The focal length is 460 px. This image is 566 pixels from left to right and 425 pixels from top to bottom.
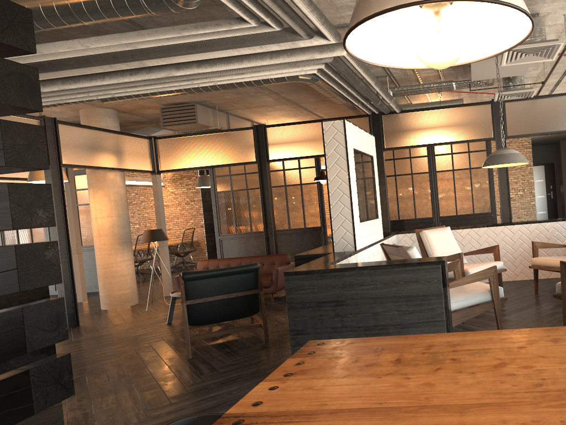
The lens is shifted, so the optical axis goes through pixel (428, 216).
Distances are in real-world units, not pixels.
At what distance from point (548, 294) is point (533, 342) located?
432 cm

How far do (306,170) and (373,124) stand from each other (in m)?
1.99

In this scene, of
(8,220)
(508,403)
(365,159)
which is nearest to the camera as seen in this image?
(508,403)

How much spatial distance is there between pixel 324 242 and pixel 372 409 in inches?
310

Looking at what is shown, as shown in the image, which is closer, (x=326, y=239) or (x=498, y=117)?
(x=498, y=117)

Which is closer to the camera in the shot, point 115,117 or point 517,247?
point 517,247

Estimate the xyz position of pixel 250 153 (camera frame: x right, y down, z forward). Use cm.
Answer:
(-299, -107, 771)

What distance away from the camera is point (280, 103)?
25.6 ft

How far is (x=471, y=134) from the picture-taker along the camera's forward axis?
7.33m

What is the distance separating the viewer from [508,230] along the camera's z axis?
659 cm

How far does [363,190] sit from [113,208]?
469 centimetres

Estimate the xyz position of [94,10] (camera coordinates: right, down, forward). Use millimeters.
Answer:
(-2356, -1451, 3237)

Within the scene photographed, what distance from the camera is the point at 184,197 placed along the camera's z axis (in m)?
12.9

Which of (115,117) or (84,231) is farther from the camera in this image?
(84,231)

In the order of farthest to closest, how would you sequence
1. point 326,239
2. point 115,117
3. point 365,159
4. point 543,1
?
point 326,239 → point 115,117 → point 365,159 → point 543,1

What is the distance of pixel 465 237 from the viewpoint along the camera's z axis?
6.65 m

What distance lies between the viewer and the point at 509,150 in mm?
4825

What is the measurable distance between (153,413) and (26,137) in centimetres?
197

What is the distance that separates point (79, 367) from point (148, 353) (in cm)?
55

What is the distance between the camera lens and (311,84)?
5516mm

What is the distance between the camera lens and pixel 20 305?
2.89m

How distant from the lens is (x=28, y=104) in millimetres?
2988

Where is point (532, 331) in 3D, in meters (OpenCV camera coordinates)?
(0.35, 0.38, 1.54)
